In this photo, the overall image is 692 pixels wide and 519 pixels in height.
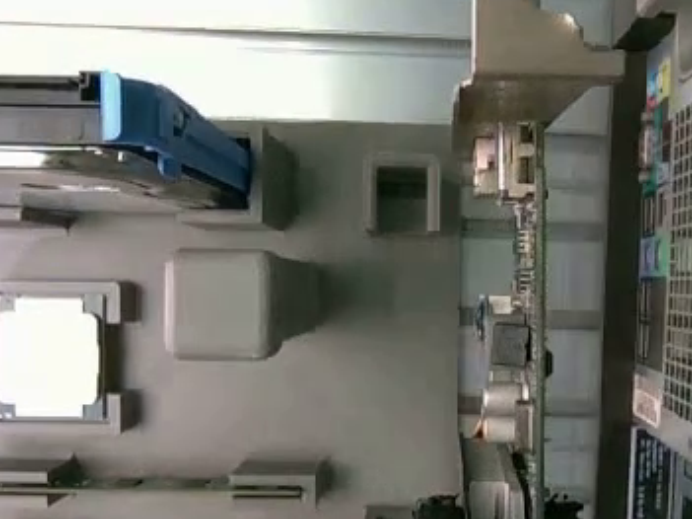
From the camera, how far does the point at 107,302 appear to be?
34.7 cm

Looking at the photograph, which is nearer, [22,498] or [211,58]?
[22,498]

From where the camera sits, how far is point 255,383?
0.349m

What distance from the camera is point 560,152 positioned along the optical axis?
13.36 inches

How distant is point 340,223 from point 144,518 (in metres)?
0.157

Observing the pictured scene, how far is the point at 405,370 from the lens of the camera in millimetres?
342

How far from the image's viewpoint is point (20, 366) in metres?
0.345

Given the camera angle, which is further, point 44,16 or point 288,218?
point 44,16

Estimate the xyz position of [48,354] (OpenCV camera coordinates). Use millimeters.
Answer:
(-124, 40, 344)

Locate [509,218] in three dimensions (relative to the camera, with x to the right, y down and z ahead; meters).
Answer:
(0.073, -0.019, 0.342)

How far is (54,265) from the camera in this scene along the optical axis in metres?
0.360

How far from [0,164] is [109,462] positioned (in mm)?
187

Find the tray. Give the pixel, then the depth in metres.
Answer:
(340, 373), 0.345 metres

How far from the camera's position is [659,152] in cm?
29.7

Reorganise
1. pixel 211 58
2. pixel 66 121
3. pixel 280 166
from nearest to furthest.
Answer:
pixel 66 121 < pixel 280 166 < pixel 211 58

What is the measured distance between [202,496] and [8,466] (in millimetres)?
82

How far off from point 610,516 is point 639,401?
5.4 cm

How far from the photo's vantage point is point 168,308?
21.0cm

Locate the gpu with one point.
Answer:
(523,314)
